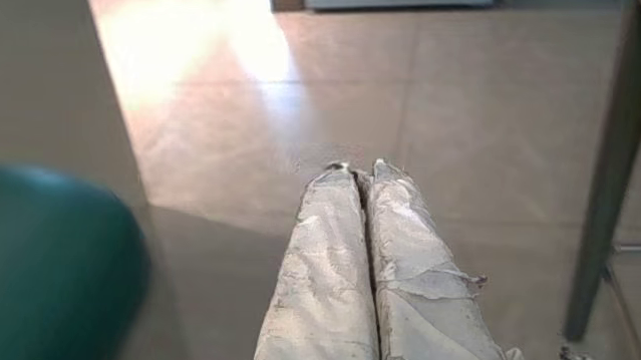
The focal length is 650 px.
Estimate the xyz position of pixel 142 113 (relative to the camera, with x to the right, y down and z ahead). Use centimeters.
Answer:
(-46.6, -17.1, 170.4)

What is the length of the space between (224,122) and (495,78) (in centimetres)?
69.5

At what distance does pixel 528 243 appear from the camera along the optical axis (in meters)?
1.167

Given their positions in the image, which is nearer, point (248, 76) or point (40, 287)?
point (40, 287)

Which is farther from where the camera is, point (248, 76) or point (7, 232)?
point (248, 76)

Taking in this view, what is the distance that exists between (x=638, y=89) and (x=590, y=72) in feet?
3.245

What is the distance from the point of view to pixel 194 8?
2.343m

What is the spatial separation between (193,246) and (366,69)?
31.39 inches

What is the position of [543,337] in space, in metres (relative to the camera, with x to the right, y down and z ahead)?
(0.336, 0.240, 0.986)

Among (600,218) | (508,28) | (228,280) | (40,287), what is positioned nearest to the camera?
(40,287)

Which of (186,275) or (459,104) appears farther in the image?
(459,104)

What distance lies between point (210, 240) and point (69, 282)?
3.152 feet

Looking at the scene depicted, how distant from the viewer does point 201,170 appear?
145.3 centimetres

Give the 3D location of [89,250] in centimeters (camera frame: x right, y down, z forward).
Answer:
(-11.0, 3.4, 30.6)

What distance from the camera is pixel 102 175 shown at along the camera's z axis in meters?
1.183

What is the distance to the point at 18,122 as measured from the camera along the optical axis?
0.952m

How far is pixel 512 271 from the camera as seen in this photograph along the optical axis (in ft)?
3.633

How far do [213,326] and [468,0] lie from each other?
4.721 feet

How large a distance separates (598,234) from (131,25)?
184.0cm

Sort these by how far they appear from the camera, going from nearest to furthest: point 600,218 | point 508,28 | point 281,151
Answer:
point 600,218, point 281,151, point 508,28

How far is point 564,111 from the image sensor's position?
4.994 feet

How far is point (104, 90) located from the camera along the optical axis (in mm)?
1174

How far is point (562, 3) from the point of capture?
2035mm
